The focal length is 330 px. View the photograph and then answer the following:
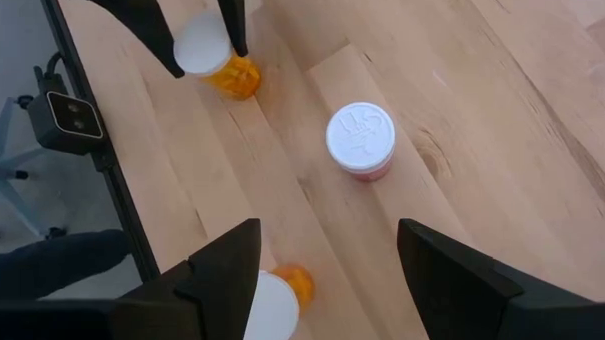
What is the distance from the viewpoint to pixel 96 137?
302 mm

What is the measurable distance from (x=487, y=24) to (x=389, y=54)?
74mm

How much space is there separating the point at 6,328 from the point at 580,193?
0.284 meters

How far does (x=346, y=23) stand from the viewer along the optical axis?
0.273m

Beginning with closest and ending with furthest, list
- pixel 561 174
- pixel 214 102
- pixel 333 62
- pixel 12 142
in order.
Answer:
1. pixel 561 174
2. pixel 333 62
3. pixel 214 102
4. pixel 12 142

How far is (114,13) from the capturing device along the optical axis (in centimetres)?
21.3

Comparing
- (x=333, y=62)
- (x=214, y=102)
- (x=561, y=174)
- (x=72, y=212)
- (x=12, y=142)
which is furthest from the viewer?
(x=12, y=142)

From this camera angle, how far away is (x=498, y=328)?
0.197 feet

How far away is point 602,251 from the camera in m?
0.210

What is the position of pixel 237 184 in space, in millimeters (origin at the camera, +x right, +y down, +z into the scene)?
(-56, 13, 280)

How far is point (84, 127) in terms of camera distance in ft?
0.969

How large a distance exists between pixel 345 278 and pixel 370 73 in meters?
0.162

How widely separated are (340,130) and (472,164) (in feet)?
0.379

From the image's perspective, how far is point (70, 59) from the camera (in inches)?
13.68

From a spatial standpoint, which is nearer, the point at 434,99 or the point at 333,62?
the point at 434,99

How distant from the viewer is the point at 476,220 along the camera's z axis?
0.757 ft

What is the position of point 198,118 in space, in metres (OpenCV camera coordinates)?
(-0.095, -0.047, 0.298)

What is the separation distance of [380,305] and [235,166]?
0.528 feet

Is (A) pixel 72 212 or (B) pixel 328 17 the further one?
(A) pixel 72 212

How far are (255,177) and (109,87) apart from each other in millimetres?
187

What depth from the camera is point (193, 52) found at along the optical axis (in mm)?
228

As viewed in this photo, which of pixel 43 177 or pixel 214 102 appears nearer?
pixel 214 102

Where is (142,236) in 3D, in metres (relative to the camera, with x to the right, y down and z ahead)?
(-0.147, 0.061, 0.298)
